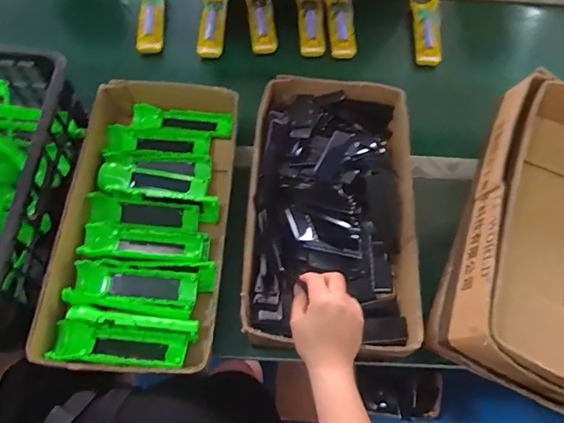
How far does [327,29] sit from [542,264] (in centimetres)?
55.5

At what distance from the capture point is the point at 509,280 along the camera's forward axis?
1.767ft

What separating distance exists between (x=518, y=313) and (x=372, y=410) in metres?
0.850

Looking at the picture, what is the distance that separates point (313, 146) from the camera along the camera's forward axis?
0.707 m

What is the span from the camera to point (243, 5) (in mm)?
877

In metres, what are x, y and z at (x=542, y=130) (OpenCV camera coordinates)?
(0.393, -0.122, 0.684)

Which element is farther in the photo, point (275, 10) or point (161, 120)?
point (275, 10)

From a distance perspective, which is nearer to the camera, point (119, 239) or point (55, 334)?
point (55, 334)

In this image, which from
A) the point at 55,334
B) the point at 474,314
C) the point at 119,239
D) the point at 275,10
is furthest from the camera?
the point at 275,10

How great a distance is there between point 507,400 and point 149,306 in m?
1.216

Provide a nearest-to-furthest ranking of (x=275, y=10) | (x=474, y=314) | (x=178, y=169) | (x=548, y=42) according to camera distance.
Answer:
(x=474, y=314)
(x=178, y=169)
(x=275, y=10)
(x=548, y=42)

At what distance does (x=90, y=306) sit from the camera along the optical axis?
1.895 feet

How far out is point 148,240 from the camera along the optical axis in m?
0.646

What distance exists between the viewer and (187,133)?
0.736 m

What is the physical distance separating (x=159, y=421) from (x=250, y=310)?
174 mm

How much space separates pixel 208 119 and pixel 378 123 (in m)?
0.283

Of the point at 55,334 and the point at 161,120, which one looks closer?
the point at 55,334

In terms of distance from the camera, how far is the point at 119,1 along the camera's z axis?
114.1 cm

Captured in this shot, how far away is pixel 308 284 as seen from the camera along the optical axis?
0.553 meters

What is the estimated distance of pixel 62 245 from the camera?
1.971 ft

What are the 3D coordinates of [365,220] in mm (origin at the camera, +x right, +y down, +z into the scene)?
(127, 13, 689)

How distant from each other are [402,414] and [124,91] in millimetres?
1065

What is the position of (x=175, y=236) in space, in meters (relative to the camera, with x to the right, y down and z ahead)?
(-0.154, 0.037, 0.656)
